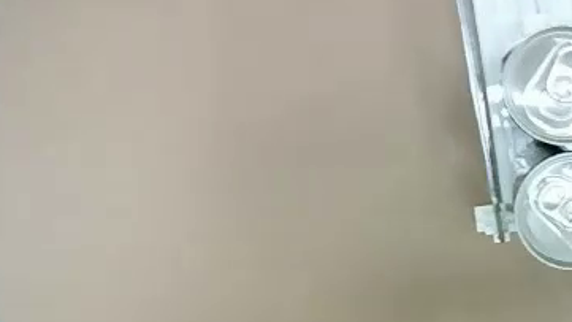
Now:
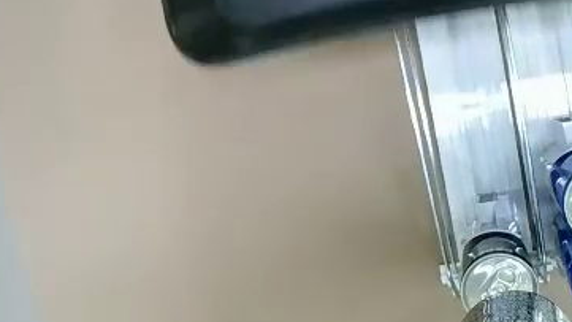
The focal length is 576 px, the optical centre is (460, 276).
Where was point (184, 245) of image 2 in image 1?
[143, 179]
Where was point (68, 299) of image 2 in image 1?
[10, 253]
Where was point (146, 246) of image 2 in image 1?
[98, 183]
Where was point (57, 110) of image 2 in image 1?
[14, 21]
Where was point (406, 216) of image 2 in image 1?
[432, 138]
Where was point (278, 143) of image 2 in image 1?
[267, 42]
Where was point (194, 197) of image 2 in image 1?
[158, 116]
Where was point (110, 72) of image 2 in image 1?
out of view
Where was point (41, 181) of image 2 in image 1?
out of view
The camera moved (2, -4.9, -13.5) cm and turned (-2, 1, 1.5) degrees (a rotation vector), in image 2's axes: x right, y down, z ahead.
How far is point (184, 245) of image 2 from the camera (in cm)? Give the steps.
Same point in image 1: (143, 179)
Lens distortion: too large to triangulate
Depth: about 50.9 cm
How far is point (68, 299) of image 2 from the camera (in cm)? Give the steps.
Same point in image 1: (10, 253)
Lens distortion: too large to triangulate
Depth: about 53.3 cm
